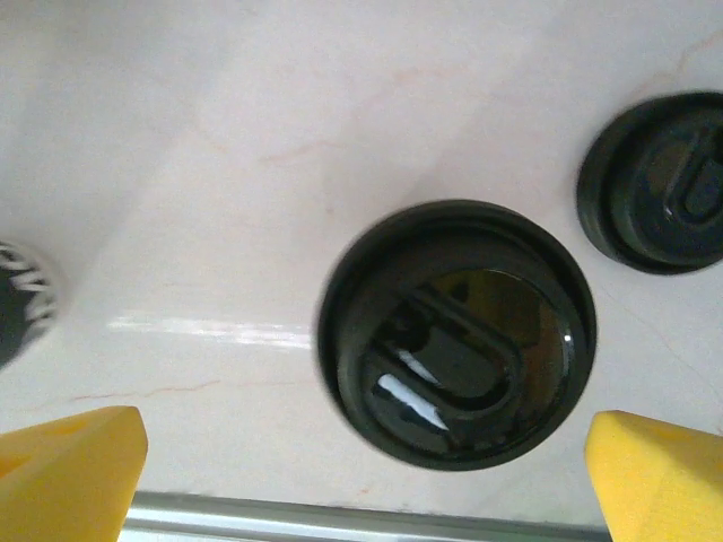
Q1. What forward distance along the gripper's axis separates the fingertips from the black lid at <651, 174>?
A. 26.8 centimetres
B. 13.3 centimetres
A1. B

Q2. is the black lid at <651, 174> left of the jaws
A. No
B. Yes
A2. A

